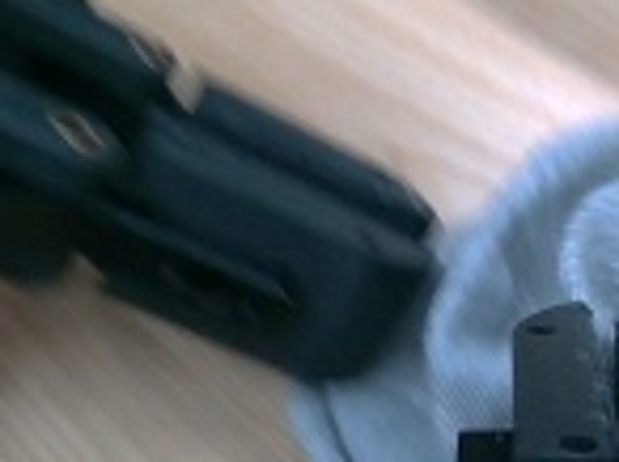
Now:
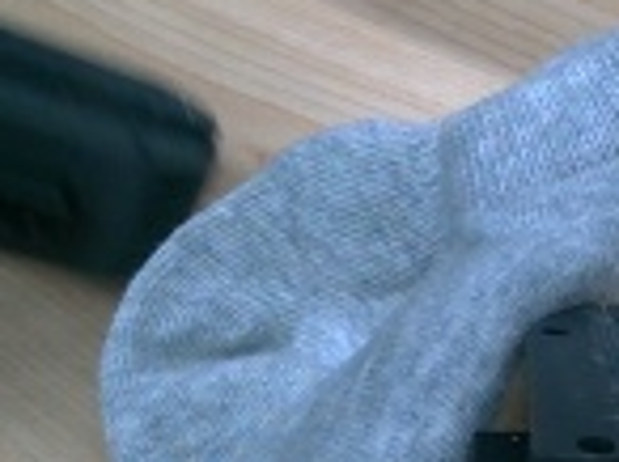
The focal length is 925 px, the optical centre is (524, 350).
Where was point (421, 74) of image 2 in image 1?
[559, 93]
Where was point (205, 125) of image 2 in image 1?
moved
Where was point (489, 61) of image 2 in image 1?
out of view
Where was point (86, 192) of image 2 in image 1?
moved
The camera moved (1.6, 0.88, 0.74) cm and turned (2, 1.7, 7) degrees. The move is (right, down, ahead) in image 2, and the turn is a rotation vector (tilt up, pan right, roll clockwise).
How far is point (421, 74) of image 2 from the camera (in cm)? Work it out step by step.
Match in image 1: (559, 93)
Lens distortion: small
Without the rotation = (559, 93) rotated by (-2, -1.7, -7) degrees = (502, 127)
Shift in x = 502 - 421 = 81 px
Pixels from centre = 502 - 524 = -22 px
Depth = (focal length * move right - pixels from centre * move ahead) / shift = (925 * 1.6 - (-22) * 0.74) / 81 = (1480 - (-16.28)) / 81 = 1496.28 / 81 = 18.5 cm
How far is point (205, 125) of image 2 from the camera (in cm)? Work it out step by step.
Match in image 1: it moved, so can't triangulate
Depth ≈ 14.3 cm
